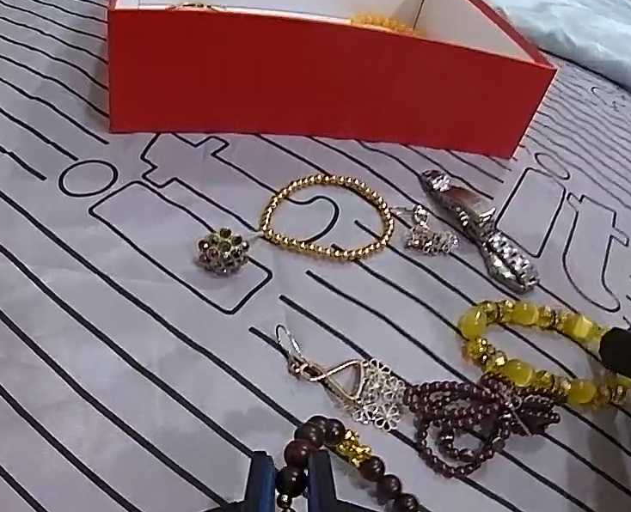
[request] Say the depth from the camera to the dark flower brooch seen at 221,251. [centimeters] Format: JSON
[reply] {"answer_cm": 19.2}
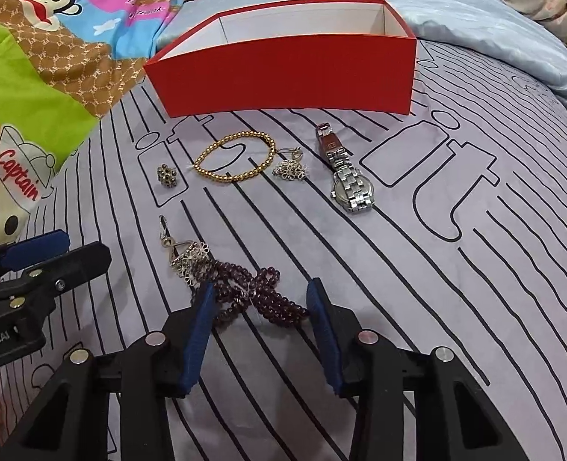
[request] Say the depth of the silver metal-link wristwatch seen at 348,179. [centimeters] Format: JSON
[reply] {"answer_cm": 15.1}
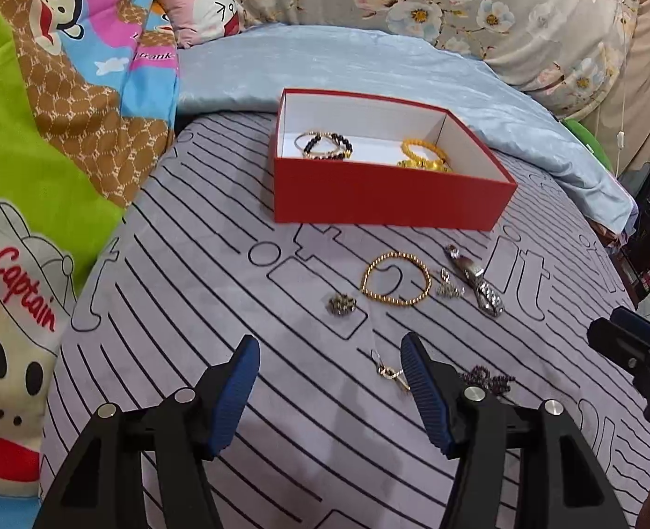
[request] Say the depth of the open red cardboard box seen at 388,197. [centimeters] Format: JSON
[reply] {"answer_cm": 23.0}
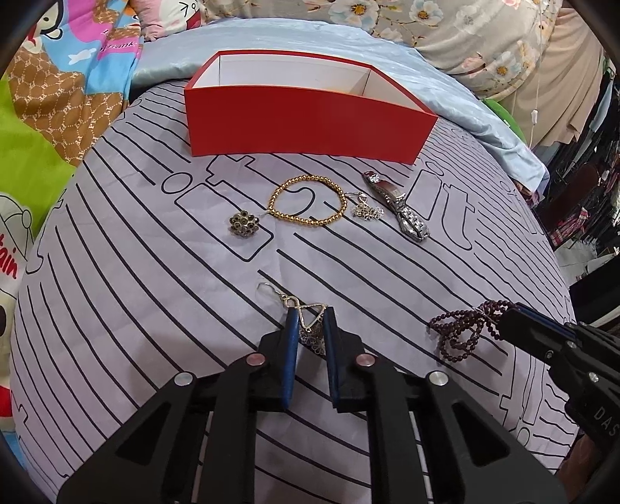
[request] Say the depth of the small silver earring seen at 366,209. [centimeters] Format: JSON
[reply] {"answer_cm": 18.1}
